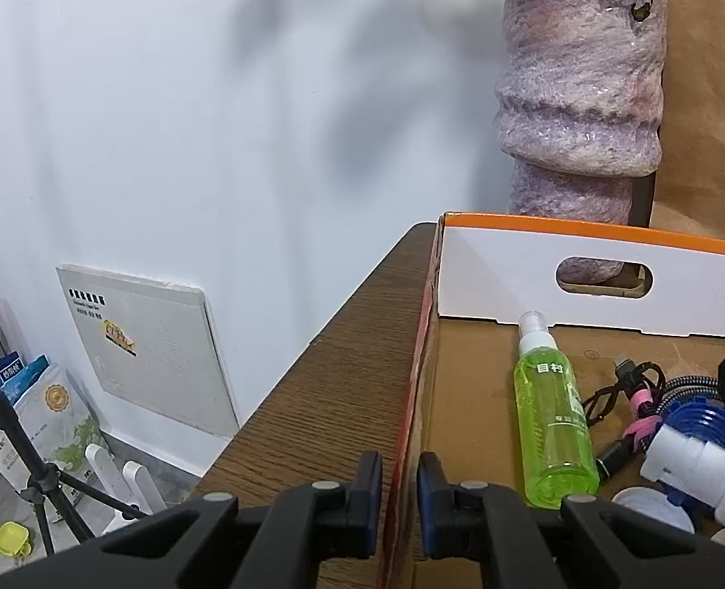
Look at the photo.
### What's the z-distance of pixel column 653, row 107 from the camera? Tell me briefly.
That's 29.0 centimetres.

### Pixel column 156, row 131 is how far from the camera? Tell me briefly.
62.2 centimetres or so.

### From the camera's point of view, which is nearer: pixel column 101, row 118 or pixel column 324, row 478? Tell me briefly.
The nearer one is pixel column 324, row 478.

